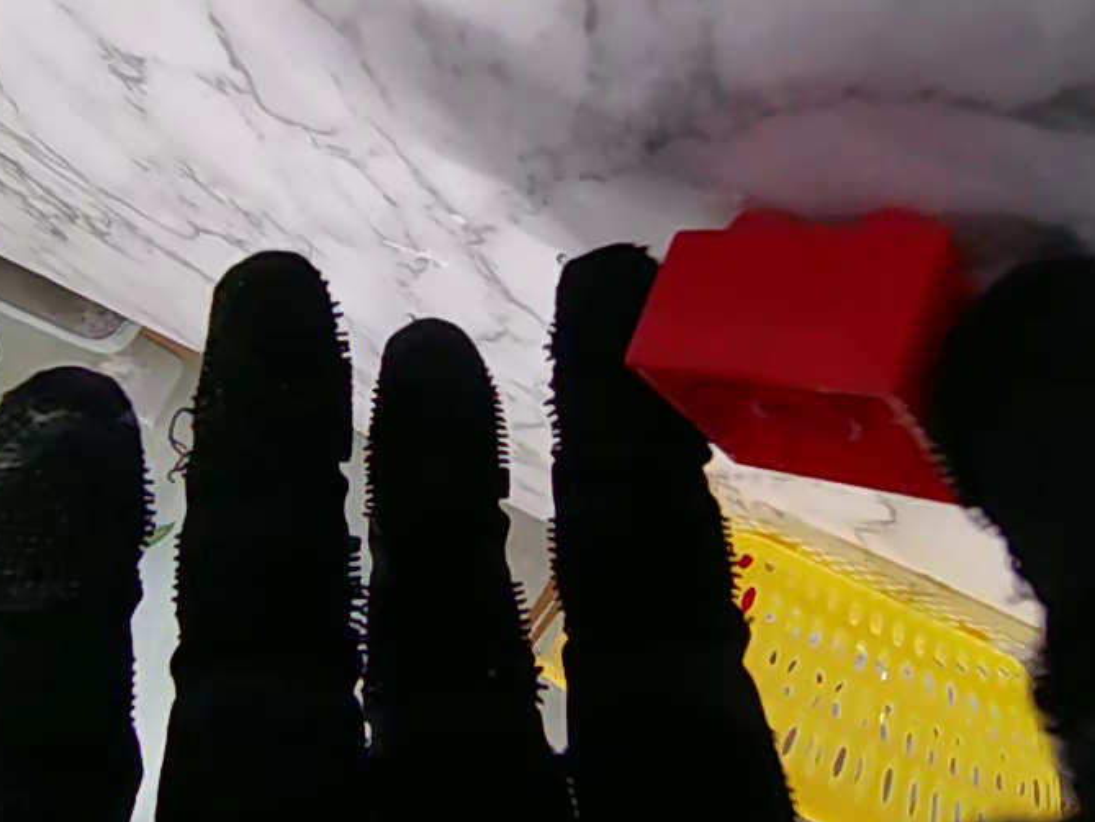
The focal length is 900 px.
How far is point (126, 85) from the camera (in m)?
0.174
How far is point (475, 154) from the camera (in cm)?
13.3
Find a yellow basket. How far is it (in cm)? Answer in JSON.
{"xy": [901, 709], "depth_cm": 24.9}
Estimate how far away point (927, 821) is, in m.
0.233
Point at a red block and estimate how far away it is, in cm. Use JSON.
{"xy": [797, 316], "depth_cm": 8.9}
